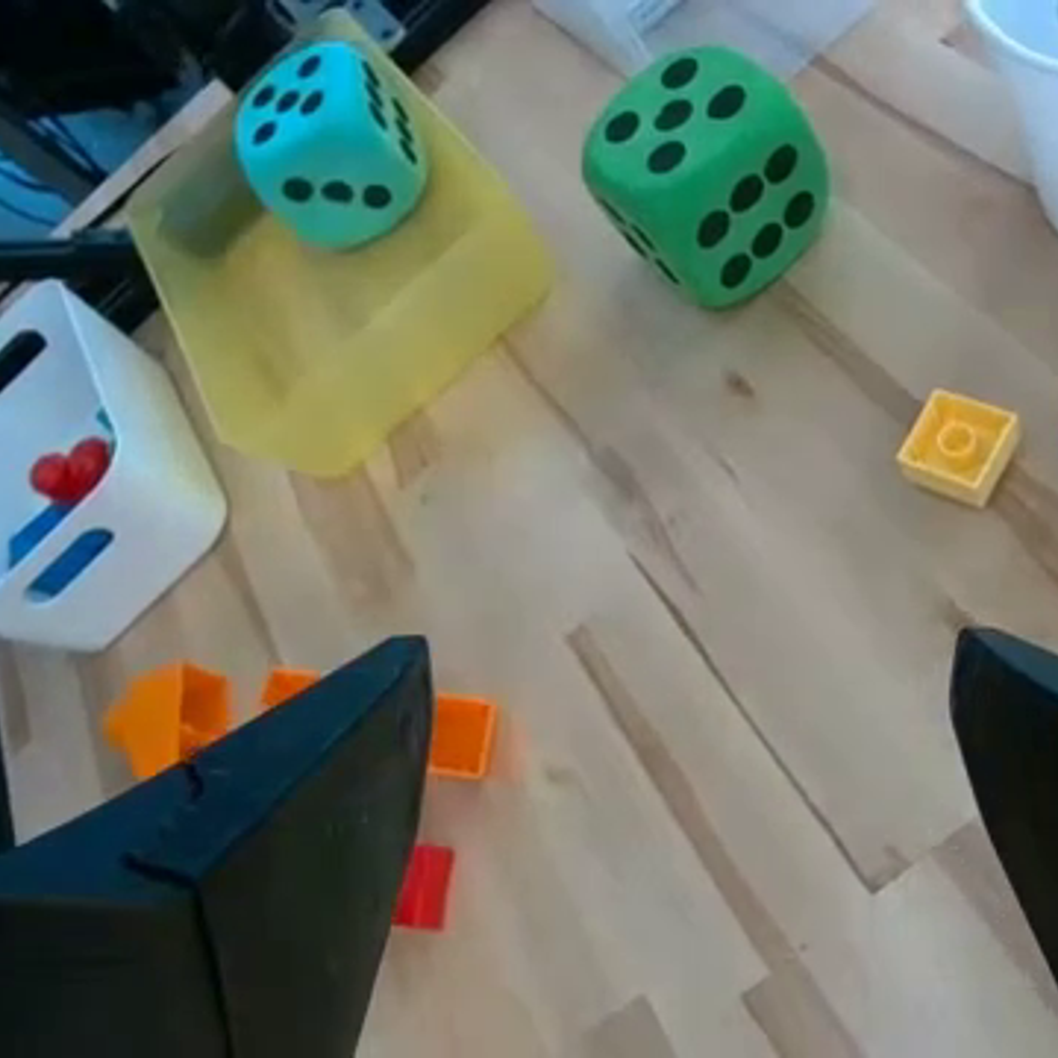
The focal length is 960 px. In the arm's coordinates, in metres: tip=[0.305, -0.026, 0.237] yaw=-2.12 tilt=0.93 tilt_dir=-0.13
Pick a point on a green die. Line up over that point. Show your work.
Green die: pixel (700, 160)
Spot straight below the gripper: (1019, 885)
Gap right in the picture ≈ -0.061 m
Gap up in the picture ≈ 0.263 m
Picture right, in the arm's axes = (cos(yaw), sin(yaw)) = (cos(-2.12), sin(-2.12)) = (-0.522, -0.853)
Picture up, in the arm's axes = (-sin(yaw), cos(yaw)) = (0.853, -0.522)
Move = gap right × picture right + gap up × picture up = -0.061 × (-0.522, -0.853) + 0.263 × (0.853, -0.522) = (0.256, -0.085) m
Target = tip + move = (0.305, -0.026) + (0.256, -0.085) = (0.561, -0.111) m
Distance to move = √(0.256² + (-0.085)²) = 0.270 m
Lined up to begin with (within 0.02 m)? 0.270 ≥ 0.02, so no
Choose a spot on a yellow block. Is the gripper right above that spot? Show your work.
Yellow block: pixel (962, 442)
Spot straight below the gripper: (1019, 885)
Gap right in the picture ≈ 0.008 m, ignoring height (the point only appears left of the landing spot because of the viewpoint)
Gap up in the picture ≈ 0.149 m
Picture right, in the arm's axes = (cos(yaw), sin(yaw)) = (cos(-2.12), sin(-2.12)) = (-0.522, -0.853)
Picture up, in the arm's axes = (-sin(yaw), cos(yaw)) = (0.853, -0.522)
Move = gap right × picture right + gap up × picture up = 0.008 × (-0.522, -0.853) + 0.149 × (0.853, -0.522) = (0.123, -0.085) m
Target = tip + move = (0.305, -0.026) + (0.123, -0.085) = (0.428, -0.111) m
Distance to move = √(0.123² + (-0.085)²) = 0.150 m
Lined up (within 0.02 m)? 0.150 ≥ 0.02, so no
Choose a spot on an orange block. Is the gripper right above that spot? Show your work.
Orange block: pixel (171, 715)
Spot straight below the gripper: (1019, 885)
Gap right in the picture ≈ -0.356 m
Gap up in the picture ≈ 0.087 m
Picture right, in the arm's axes = (cos(yaw), sin(yaw)) = (cos(-2.12), sin(-2.12)) = (-0.522, -0.853)
Picture up, in the arm's axes = (-sin(yaw), cos(yaw)) = (0.853, -0.522)
Move = gap right × picture right + gap up × picture up = -0.356 × (-0.522, -0.853) + 0.087 × (0.853, -0.522) = (0.260, 0.258) m
Target = tip + move = (0.305, -0.026) + (0.260, 0.258) = (0.565, 0.232) m
Distance to move = √(0.260² + 0.258²) = 0.366 m
Lined up (within 0.02 m)? 0.366 ≥ 0.02, so no
